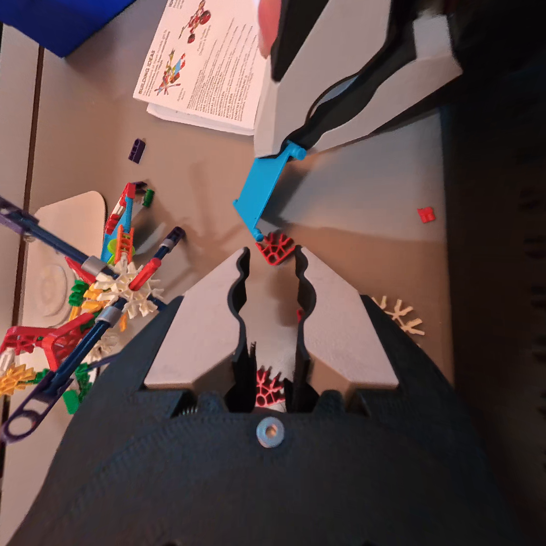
Q1. Roughly how far is the red connector at <276, 249> from the tan tabletop at <88, 148> in the actual scene in cm?
A1. 29.4 cm.

Q2. dist the spot at pixel <516, 359> to the table at <369, 183> in cm?
A2. 11.4 cm.

Q3. depth from camera for the tan tabletop at <88, 148>
Answer in cm.
A3. 28.4 cm.

Q4. Distance of the spot at pixel <408, 337> from camera < 3 cm?
A4. No.

Q5. Given the spot at pixel <102, 83> and the table at <369, 183>, return the one farther from the camera.
A5. The spot at pixel <102, 83>.

